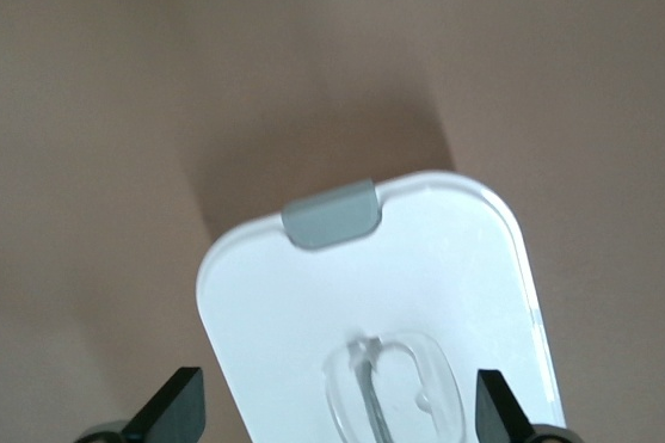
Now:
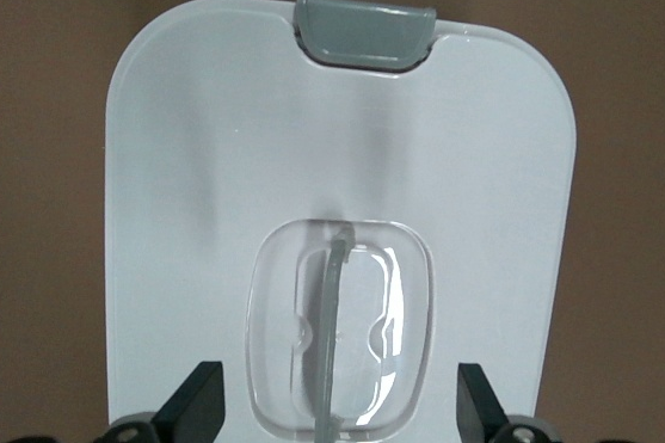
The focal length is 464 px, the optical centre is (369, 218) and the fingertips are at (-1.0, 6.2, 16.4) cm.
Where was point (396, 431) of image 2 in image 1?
out of view
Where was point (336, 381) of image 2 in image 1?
[405, 435]
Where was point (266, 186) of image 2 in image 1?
[310, 334]
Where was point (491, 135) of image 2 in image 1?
[448, 252]
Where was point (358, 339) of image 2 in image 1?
[410, 406]
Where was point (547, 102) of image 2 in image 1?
[481, 217]
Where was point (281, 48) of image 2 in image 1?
[283, 250]
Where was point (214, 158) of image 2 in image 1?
[271, 329]
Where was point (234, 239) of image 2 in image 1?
[304, 371]
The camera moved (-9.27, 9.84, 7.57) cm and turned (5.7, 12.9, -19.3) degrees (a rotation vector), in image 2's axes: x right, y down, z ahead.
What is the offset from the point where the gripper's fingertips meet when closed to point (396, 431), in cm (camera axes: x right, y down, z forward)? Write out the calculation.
Same point in image 1: out of view, so can't triangulate
Depth by eye ≈ 26.1 cm
Right of the camera = (x − centre x) × depth / focal length = (396 − 369) × 26.1 / 464 = 1.5 cm
Down from the camera = (y − centre y) × depth / focal length = (431 − 218) × 26.1 / 464 = 12.0 cm
Offset = (right, down, depth) − fingertips = (1.5, 12.0, 26.1) − (-1.0, 6.2, 16.4) = (2.5, 5.8, 9.7) cm
Between the fingers? no
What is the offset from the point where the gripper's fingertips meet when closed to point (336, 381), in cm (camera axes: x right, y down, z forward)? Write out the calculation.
Same point in image 1: (405, 435)
Lens distortion: small
Corrected for the turn = (405, 435) rotated by (-5.7, -12.9, 19.3) degrees = (212, 482)
Shift in x = 212 − 336 = -124 px
Pixels from centre = 212 − 369 = -157 px
Depth = (focal length × move right − pixels from centre × move ahead) / shift = (464 × (-9.27) − (-157) × 7.57) / (-124) = (-4301.28 − (-1188.49)) / (-124) = -3112.79 / (-124) = 25.1 cm
Right of the camera = (x − centre x) × depth / focal length = (336 − 369) × 25.1 / 464 = -1.8 cm
Down from the camera = (y − centre y) × depth / focal length = (381 − 218) × 25.1 / 464 = 8.8 cm
Offset = (right, down, depth) − fingertips = (-1.8, 8.8, 25.1) − (-1.0, 6.2, 16.4) = (-0.8, 2.6, 8.7) cm
Between the fingers? no
